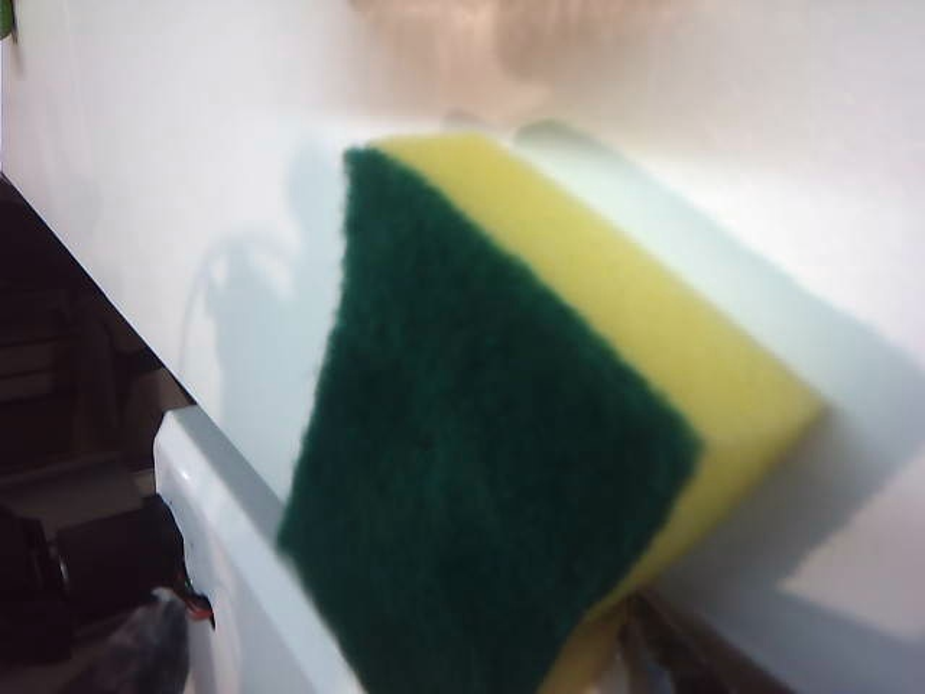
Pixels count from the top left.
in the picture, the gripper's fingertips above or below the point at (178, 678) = above
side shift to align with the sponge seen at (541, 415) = 0.018 meters to the right
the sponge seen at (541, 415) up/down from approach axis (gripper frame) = 0.032 meters up
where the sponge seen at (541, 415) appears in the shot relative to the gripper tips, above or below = above
